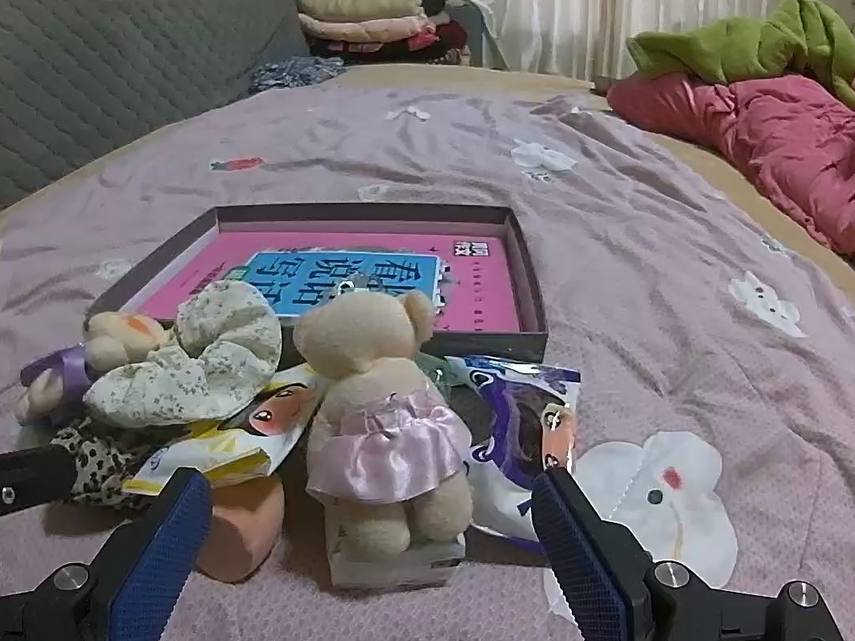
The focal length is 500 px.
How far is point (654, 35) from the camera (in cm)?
80.2
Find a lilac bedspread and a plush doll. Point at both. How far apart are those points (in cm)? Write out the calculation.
Lilac bedspread: pixel (757, 434), depth ≈ 22.8 cm
Plush doll: pixel (386, 445), depth ≈ 17.8 cm
Offset across the image ≈ 22.3 cm
Depth offset = 22.8 − 17.8 = 5.0 cm
Straight-line distance = √(offset across the image² + depth offset²) = √(22.3² + 5.0²) = 22.9 cm
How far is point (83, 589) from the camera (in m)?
0.067
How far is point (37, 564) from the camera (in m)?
0.188
